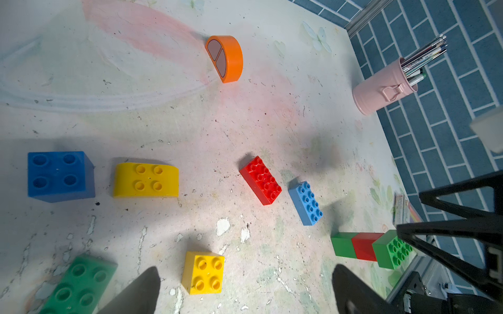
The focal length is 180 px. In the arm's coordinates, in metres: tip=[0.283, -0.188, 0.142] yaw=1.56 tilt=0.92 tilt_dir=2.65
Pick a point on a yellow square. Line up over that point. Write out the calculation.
Yellow square: pixel (203, 272)
Going straight down, the gripper lands at: (189, 249)
Offset right in the image: about 0.009 m
Offset up in the image: about -0.018 m
Image right, in the arm's axes = (cos(yaw), sin(yaw)) = (cos(1.56), sin(1.56)) = (0.011, 1.000)
Image up, in the arm's axes = (-sin(yaw), cos(yaw)) = (-1.000, 0.011)
Move = offset right * image right + offset up * image up = 0.009 * (0.011, 1.000) + (-0.018) * (-1.000, 0.011) = (0.018, 0.009) m
Target = tip + move = (0.283, -0.188) + (0.018, 0.009) = (0.301, -0.179) m
Distance to move = sqrt(0.018^2 + 0.009^2) = 0.02012 m
Lined up already (within 0.02 m)? 0.02012 >= 0.02, so no
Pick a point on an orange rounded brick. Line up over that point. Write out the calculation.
Orange rounded brick: pixel (225, 58)
Going straight down, the gripper lands at: (189, 249)
Offset right in the image: about 0.025 m
Offset up in the image: about 0.246 m
Image right, in the arm's axes = (cos(yaw), sin(yaw)) = (cos(1.56), sin(1.56)) = (0.011, 1.000)
Image up, in the arm's axes = (-sin(yaw), cos(yaw)) = (-1.000, 0.011)
Move = offset right * image right + offset up * image up = 0.025 * (0.011, 1.000) + 0.246 * (-1.000, 0.011) = (-0.246, 0.028) m
Target = tip + move = (0.283, -0.188) + (-0.246, 0.028) = (0.037, -0.160) m
Distance to move = sqrt((-0.246)^2 + 0.028^2) = 0.248 m
Lined up already (within 0.02 m)? 0.248 >= 0.02, so no
